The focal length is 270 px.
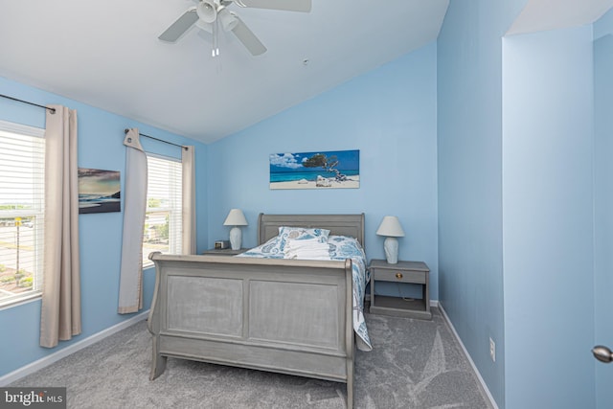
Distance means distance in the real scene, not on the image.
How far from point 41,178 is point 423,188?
4002 mm

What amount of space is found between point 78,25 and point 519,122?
9.39ft

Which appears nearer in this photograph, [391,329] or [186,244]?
[391,329]

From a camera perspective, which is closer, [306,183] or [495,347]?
[495,347]

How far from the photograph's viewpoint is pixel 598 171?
146 cm

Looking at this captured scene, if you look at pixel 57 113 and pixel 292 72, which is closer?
pixel 57 113

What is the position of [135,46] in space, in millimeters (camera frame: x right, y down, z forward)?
(-1359, -1256, 2170)

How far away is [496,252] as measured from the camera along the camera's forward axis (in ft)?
5.42

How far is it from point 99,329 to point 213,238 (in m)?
1.99

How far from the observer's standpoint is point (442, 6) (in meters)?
2.83

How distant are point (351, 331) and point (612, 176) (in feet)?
5.27

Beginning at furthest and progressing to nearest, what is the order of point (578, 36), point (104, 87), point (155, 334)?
1. point (104, 87)
2. point (155, 334)
3. point (578, 36)

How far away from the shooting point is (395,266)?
3.31 metres

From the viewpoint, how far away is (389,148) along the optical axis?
3738 mm

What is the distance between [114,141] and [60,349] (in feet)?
6.45

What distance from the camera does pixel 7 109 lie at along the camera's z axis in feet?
6.67

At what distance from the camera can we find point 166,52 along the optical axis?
233cm

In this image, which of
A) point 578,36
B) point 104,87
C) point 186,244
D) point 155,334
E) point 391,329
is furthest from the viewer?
point 186,244

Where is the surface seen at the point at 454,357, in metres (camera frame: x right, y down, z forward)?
(1.26, 1.31, 2.33)

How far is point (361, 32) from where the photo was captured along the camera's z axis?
9.55 ft

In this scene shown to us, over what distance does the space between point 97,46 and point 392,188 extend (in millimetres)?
3354

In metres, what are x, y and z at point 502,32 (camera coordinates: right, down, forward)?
(1.12, -0.98, 1.56)

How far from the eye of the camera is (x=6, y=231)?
2076 mm
